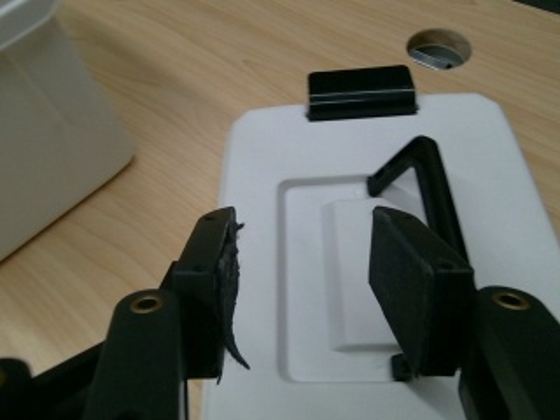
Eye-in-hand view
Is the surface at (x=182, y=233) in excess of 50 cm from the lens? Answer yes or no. No.
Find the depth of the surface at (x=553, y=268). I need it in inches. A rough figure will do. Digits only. 7
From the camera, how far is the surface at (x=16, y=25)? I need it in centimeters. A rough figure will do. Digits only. 16
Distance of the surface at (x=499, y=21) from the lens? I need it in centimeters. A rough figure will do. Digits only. 31
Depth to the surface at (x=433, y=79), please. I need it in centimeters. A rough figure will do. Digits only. 29
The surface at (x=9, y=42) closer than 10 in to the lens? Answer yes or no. Yes.
